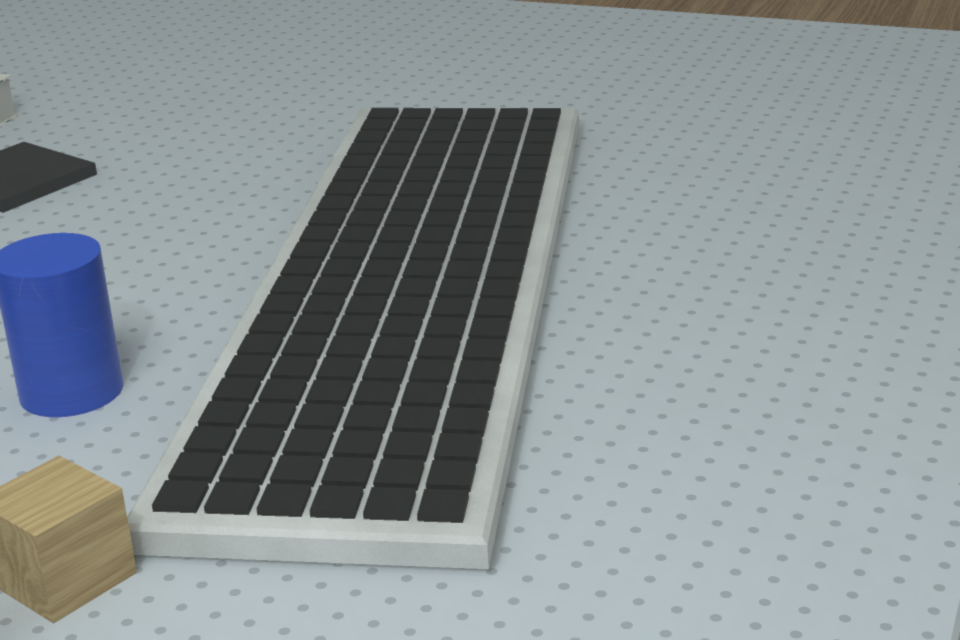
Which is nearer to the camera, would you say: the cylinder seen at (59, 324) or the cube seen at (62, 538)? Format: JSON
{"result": "cube"}
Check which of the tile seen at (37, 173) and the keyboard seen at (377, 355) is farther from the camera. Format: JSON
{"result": "tile"}
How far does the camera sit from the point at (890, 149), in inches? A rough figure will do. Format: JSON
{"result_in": 34}
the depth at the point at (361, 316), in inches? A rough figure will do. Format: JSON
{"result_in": 27}
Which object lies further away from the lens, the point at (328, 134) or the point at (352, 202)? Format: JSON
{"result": "point at (328, 134)"}
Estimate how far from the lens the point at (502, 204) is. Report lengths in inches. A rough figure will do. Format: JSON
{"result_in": 31}
